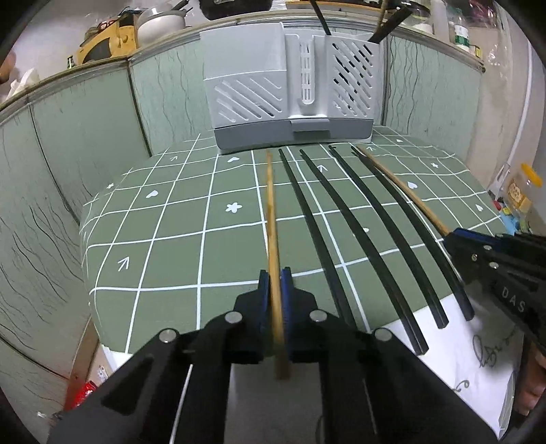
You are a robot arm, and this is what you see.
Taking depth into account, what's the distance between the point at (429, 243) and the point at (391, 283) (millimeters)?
60 mm

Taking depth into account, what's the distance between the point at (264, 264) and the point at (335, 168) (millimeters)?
146 mm

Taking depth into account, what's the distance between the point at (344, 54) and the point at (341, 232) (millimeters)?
234 mm

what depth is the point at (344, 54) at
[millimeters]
192 mm

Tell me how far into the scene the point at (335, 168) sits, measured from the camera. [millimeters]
224 mm

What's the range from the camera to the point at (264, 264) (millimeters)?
139 mm

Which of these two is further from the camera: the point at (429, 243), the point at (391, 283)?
the point at (429, 243)

